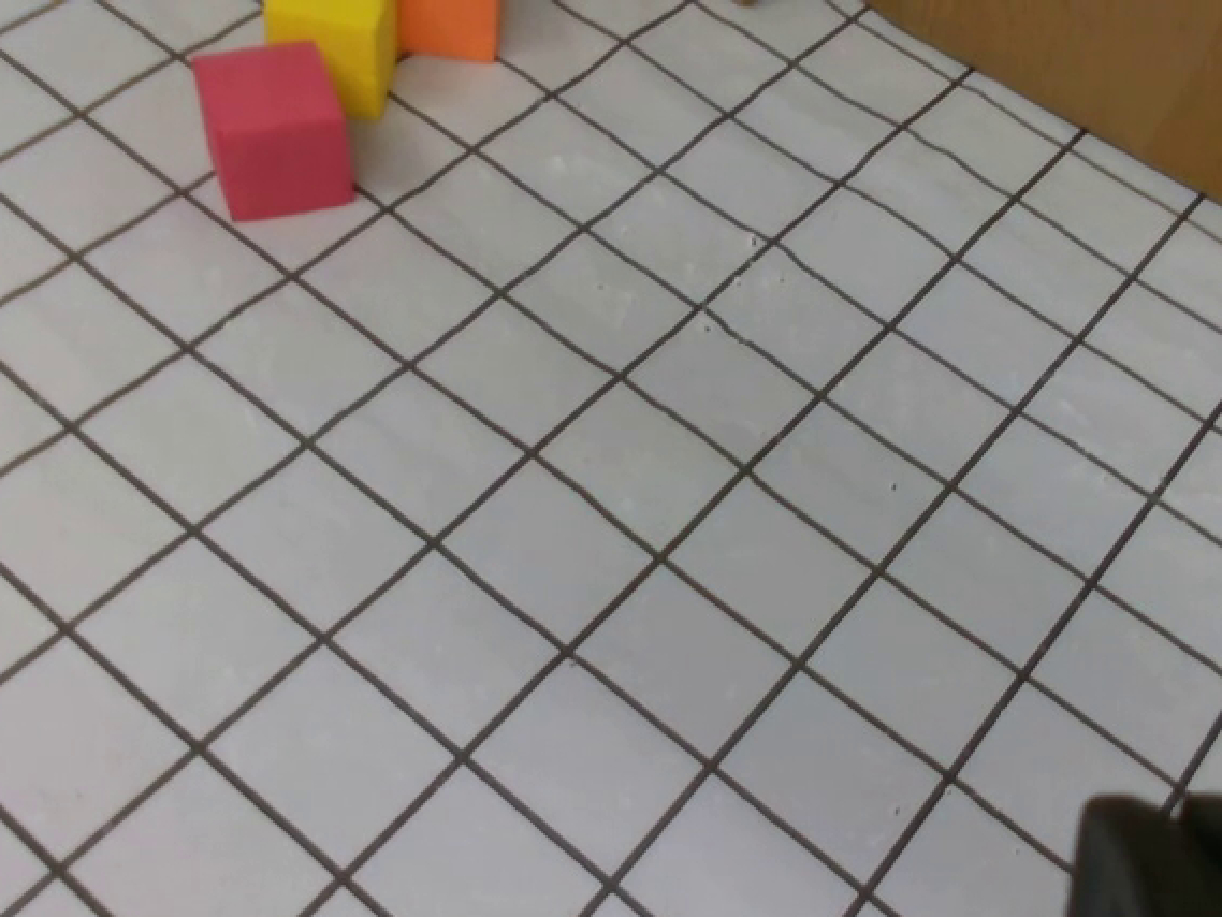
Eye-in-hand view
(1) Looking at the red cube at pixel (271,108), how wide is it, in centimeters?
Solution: It measures about 4 centimeters.
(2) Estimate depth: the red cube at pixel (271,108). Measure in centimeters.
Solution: Somewhere near 38 centimeters.
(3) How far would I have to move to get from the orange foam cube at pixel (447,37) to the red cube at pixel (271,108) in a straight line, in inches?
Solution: Roughly 4 inches in a straight line.
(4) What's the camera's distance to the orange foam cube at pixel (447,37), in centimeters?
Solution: About 45 centimeters.
